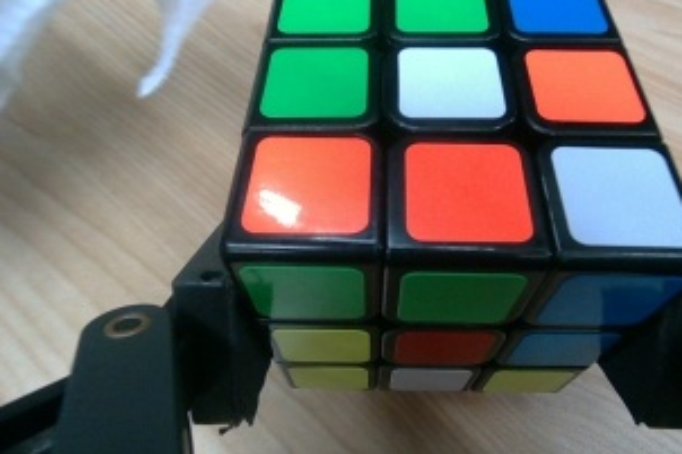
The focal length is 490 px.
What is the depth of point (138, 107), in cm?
18.2
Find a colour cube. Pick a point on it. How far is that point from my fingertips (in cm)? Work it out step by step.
Where the fingertips would meet: pixel (415, 238), depth ≈ 11.2 cm
Colour cube: pixel (461, 229), depth ≈ 5.0 cm
Forward = object depth - fingertip depth = 5.0 - 11.2 = -6.2 cm
Right of the fingertips ≈ 0.0 cm
Down from the fingertips ≈ -0.5 cm
Distance = √(forward² + right² + down²) = √((-6.2)² + 0.0² + (-0.5)²) = 6.2 cm
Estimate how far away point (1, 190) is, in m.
0.161
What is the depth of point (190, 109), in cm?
18.1
